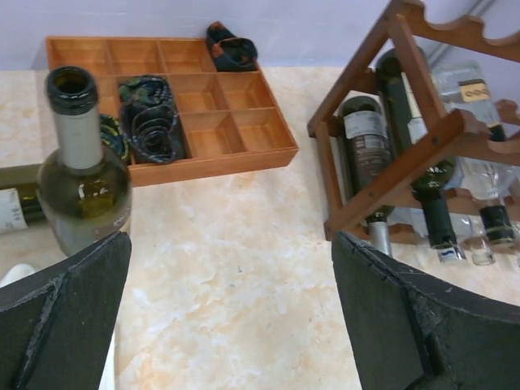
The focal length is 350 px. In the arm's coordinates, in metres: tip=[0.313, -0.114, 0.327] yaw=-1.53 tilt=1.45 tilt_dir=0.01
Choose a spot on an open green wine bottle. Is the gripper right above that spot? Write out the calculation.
Open green wine bottle: pixel (83, 175)
Spot straight below the gripper: (166, 356)
Gap right in the picture ≈ -0.088 m
Gap up in the picture ≈ 0.087 m
Picture right, in the arm's axes = (cos(yaw), sin(yaw)) = (cos(-1.53), sin(-1.53)) = (0.041, -0.999)
Picture up, in the arm's axes = (-sin(yaw), cos(yaw)) = (0.999, 0.041)
Move = gap right · picture right + gap up · picture up = -0.088 · (0.041, -0.999) + 0.087 · (0.999, 0.041) = (0.083, 0.091) m
New position = tip + move = (0.313, -0.114) + (0.083, 0.091) = (0.396, -0.023) m
Distance to move = √(0.083² + 0.091²) = 0.123 m
Lined up (within 0.02 m)? 0.123 ≥ 0.02, so no
